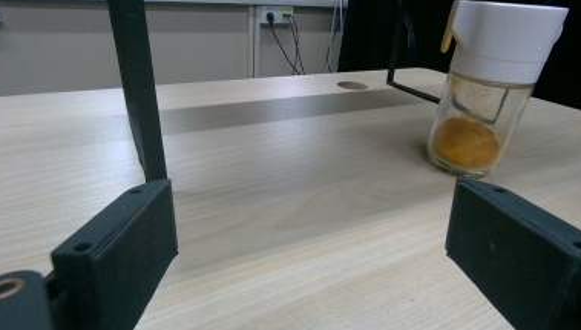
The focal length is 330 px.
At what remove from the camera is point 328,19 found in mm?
1813

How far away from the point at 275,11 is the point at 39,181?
1.541 meters

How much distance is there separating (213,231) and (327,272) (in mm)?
71

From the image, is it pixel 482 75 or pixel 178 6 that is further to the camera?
pixel 178 6

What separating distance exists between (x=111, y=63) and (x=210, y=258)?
4.690 ft

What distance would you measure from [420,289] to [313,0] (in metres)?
1.730

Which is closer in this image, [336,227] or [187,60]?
[336,227]

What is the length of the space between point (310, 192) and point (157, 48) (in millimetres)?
1388

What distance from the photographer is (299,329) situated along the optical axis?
5.45 inches

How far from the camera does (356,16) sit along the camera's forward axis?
1.658 meters

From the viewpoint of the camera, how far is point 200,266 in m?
0.168

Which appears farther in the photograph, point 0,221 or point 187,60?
point 187,60

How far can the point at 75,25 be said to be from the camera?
48.64 inches

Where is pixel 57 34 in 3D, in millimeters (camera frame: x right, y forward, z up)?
(-866, 1222, 484)

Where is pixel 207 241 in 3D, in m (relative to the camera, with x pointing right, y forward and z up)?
(-0.047, 0.186, -0.043)

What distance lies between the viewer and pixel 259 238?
19.1 centimetres

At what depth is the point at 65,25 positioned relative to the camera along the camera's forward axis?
1.222 metres

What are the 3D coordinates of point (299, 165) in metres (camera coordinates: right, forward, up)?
(0.008, 0.278, 0.000)

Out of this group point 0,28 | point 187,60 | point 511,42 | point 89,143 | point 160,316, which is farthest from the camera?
point 187,60

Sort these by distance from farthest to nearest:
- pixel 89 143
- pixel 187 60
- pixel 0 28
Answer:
1. pixel 187 60
2. pixel 0 28
3. pixel 89 143

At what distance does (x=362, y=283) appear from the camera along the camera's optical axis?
0.541ft

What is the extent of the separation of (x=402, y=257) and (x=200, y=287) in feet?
0.359

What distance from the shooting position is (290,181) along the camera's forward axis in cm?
25.3
